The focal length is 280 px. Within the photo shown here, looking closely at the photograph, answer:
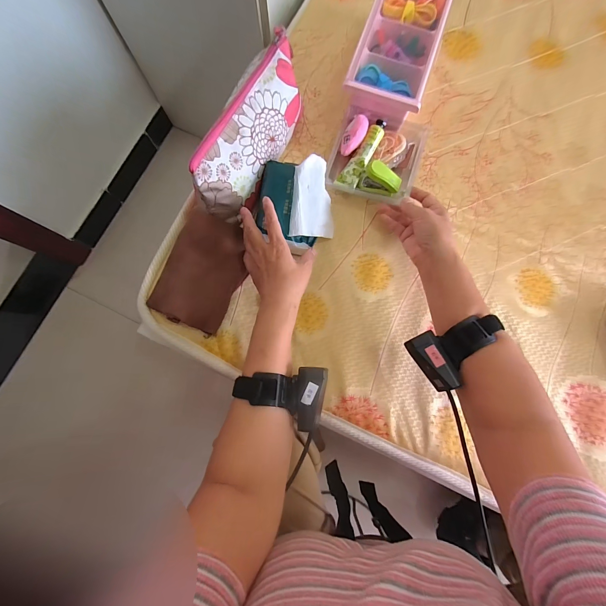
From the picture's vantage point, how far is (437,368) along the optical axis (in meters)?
0.323

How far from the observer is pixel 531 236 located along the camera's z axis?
1.476ft

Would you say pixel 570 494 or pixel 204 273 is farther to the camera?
pixel 204 273

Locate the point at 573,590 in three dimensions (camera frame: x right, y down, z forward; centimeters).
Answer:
(17.1, 18.2, 17.9)

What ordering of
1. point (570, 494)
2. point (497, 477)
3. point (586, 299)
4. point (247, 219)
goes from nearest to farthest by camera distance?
point (570, 494) → point (497, 477) → point (247, 219) → point (586, 299)

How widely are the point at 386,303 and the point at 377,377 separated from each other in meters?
0.110

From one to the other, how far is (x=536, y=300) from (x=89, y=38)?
3.427 feet

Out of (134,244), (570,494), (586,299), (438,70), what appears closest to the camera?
(570,494)

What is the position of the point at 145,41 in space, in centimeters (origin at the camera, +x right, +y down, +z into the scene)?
(-40.4, -67.3, 73.0)

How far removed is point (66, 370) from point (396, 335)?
41.29 inches

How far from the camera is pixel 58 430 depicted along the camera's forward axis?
37.46 inches

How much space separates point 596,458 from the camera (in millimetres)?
393

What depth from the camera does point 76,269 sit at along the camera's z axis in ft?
2.788

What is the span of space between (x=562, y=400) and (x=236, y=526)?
47.4 cm

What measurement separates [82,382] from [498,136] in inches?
51.40

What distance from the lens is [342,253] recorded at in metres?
0.450

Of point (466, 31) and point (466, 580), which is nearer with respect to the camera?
point (466, 580)

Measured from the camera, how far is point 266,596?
0.698 ft

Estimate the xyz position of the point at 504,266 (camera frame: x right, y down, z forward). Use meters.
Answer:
(0.312, -0.057, 0.439)

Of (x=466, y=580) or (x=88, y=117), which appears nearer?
(x=466, y=580)

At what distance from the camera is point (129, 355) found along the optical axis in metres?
1.039

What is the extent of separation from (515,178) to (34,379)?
51.47 inches

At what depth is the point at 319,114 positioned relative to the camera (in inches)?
19.16
